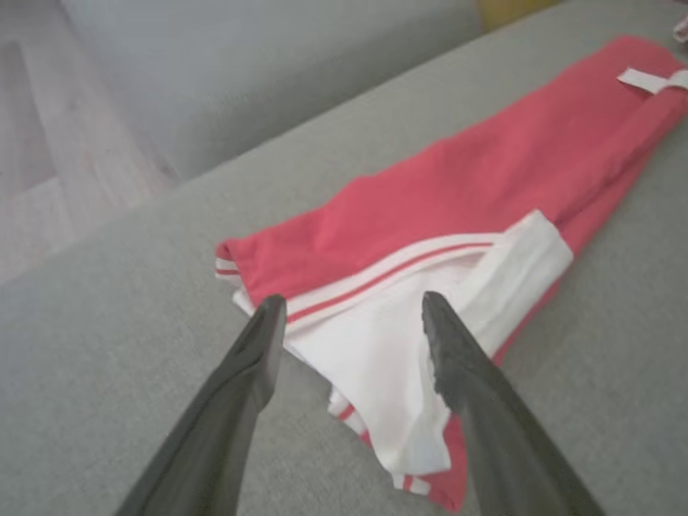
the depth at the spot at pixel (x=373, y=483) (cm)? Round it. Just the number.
15
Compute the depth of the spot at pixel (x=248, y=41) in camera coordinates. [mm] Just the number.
480
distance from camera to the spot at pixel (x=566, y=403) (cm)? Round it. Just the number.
16
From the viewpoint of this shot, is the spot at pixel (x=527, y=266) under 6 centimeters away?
nope
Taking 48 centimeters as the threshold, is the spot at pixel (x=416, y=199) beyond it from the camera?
nope
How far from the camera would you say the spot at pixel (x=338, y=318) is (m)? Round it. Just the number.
0.17
